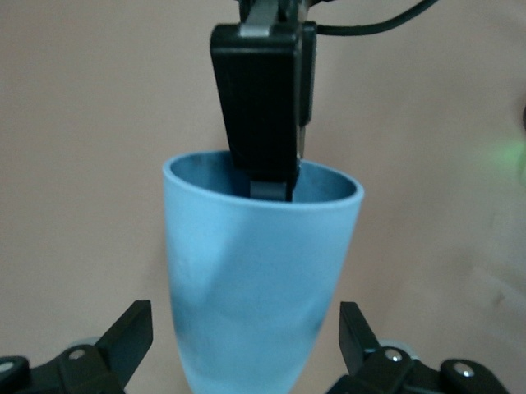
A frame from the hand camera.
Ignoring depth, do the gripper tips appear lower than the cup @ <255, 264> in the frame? yes
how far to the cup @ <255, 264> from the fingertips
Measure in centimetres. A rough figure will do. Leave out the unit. 3
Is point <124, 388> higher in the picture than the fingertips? no
